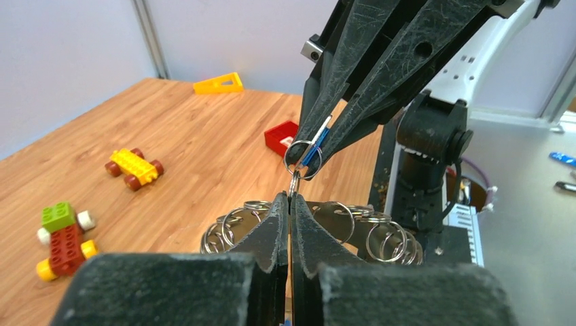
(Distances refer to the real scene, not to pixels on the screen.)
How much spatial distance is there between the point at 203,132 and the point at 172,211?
8.81 inches

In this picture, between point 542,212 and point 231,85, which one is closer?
point 542,212

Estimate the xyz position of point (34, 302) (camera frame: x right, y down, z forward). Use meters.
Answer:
(-0.309, 0.164, 0.348)

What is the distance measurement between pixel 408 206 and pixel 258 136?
1.056 feet

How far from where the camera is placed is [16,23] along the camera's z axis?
1.857 feet

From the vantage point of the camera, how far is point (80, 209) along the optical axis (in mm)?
464

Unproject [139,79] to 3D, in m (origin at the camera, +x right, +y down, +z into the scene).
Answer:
(-0.452, -0.254, 0.857)

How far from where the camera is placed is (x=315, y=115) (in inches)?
5.52

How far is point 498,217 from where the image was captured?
421 mm

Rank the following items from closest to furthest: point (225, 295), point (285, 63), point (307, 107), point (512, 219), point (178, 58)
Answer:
point (225, 295) → point (307, 107) → point (512, 219) → point (285, 63) → point (178, 58)

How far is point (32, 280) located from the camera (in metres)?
0.370

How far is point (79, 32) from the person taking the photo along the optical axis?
675 mm

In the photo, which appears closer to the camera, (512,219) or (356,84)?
(356,84)

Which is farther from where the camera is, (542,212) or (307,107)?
(542,212)

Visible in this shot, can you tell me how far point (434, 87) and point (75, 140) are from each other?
27.26 inches

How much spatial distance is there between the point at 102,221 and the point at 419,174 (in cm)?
48.4

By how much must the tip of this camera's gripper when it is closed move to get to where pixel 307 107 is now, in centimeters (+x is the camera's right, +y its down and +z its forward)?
(1.0, -5.2, 2.6)

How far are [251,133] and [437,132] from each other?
367mm

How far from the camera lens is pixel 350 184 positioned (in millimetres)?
488

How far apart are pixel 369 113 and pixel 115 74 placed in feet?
2.775

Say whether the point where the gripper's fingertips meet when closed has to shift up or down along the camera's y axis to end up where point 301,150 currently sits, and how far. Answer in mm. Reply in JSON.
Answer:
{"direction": "up", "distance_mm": 25}

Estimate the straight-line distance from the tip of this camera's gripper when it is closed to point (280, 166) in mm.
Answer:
381

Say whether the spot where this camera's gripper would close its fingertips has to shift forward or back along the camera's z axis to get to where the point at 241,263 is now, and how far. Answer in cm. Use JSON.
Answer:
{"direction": "back", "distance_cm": 11.6}

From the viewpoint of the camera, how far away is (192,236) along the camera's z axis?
414mm

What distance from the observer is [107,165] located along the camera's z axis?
1.682ft

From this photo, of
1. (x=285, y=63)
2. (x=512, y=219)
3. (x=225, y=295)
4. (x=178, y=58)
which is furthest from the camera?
(x=178, y=58)

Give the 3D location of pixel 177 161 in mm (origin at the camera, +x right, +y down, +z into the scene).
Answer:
(-217, -7, 550)
